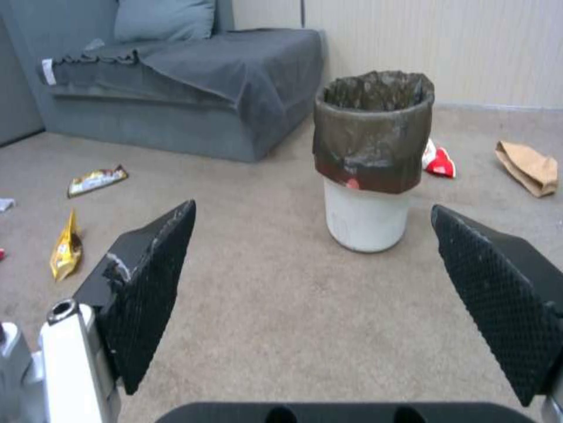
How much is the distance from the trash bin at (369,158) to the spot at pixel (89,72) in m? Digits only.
1.30

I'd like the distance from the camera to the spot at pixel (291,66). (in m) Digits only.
1.16

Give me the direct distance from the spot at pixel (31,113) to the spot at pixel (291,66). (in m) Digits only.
1.53

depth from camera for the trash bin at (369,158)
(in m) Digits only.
0.56

